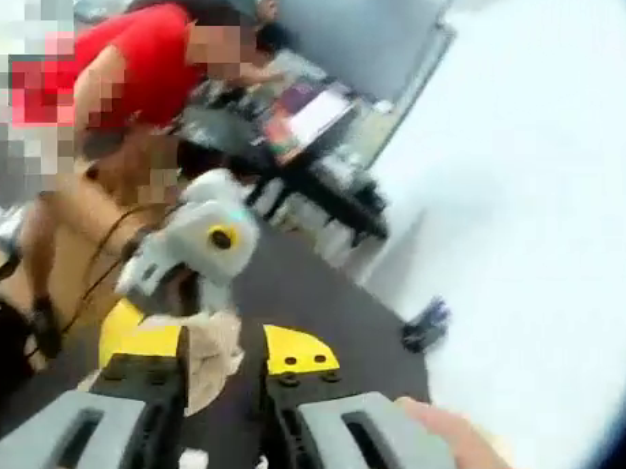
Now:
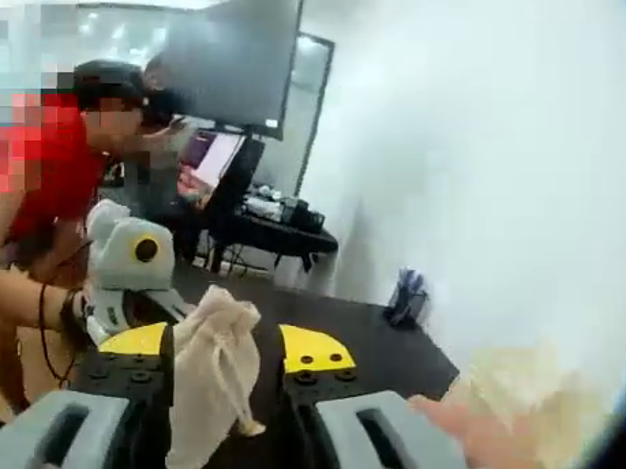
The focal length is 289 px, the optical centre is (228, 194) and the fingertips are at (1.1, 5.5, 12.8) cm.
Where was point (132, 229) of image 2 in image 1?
[221, 216]
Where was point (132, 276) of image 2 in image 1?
[199, 256]
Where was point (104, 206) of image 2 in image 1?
[204, 179]
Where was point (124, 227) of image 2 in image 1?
[215, 209]
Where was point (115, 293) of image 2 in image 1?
[170, 258]
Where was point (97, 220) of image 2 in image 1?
[195, 188]
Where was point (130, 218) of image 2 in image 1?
[222, 200]
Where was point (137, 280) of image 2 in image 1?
[201, 262]
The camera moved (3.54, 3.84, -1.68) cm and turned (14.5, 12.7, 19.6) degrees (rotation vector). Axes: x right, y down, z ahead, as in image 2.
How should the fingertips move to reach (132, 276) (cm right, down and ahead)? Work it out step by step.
Same point in image 1: (199, 256)
Lens distortion: too large to triangulate
Depth by eye ≈ 24.5 cm
Right of the camera ≈ -8.6 cm
Down from the camera ≈ 7.4 cm
From the fingertips = (right, down, depth) - fingertips = (-8.6, 7.4, 24.5) - (1.1, 5.5, 12.8) = (-9.7, 1.9, 11.7) cm
Between the fingers? no
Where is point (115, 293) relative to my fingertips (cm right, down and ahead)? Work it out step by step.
Same point in image 1: (170, 258)
Lens distortion: too large to triangulate
Depth by eye ≈ 23.2 cm
Right of the camera ≈ -10.0 cm
Down from the camera ≈ 8.9 cm
From the fingertips = (right, down, depth) - fingertips = (-10.0, 8.9, 23.2) - (1.1, 5.5, 12.8) = (-11.1, 3.4, 10.4) cm
Between the fingers? no
